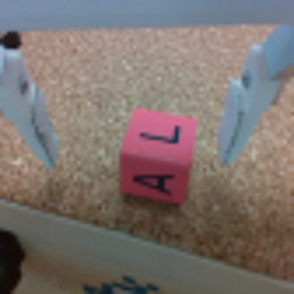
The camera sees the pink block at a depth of 18.0 cm.
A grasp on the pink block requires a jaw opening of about 3.2 cm.
